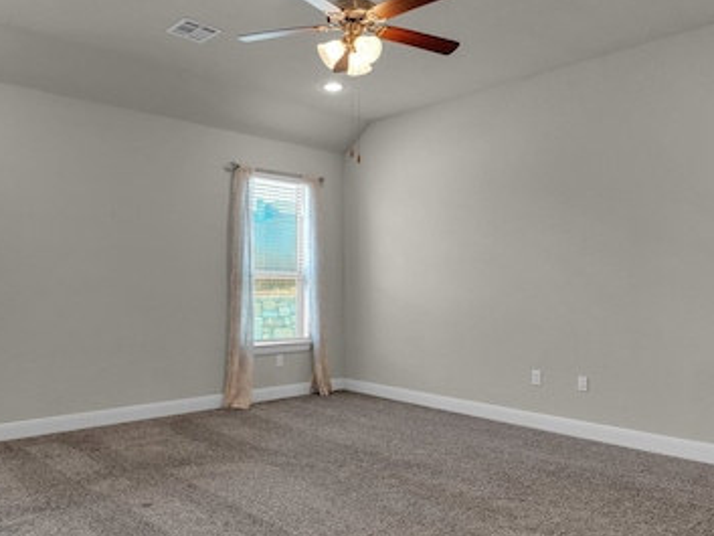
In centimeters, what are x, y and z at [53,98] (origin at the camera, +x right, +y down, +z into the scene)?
(-240, -134, 482)

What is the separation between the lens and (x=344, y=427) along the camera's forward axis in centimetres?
493

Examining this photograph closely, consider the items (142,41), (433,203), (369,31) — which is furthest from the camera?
(433,203)

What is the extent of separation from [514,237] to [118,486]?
11.8 ft

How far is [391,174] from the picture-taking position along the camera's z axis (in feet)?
20.7

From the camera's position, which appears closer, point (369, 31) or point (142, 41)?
point (369, 31)

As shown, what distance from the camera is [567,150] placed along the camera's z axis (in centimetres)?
490

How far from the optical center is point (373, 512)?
10.1ft

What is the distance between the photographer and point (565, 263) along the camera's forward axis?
488 centimetres

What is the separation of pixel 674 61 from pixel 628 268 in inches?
57.0

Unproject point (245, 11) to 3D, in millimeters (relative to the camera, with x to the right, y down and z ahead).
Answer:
(-704, -1608, 3884)

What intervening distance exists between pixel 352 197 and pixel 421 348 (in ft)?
6.20

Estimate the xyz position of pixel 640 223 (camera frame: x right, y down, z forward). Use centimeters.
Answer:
(204, -31, 445)

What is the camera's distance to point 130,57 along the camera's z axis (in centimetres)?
464

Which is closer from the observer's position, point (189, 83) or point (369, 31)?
point (369, 31)

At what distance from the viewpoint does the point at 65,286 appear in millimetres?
4806

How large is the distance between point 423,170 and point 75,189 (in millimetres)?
3136

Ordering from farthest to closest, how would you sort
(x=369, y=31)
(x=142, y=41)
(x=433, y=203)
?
(x=433, y=203) → (x=142, y=41) → (x=369, y=31)

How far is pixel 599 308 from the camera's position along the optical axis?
467 cm

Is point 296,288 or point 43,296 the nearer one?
point 43,296

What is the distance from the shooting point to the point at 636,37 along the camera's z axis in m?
4.35

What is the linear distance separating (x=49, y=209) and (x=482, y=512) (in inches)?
153

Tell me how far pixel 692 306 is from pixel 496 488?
1919 millimetres
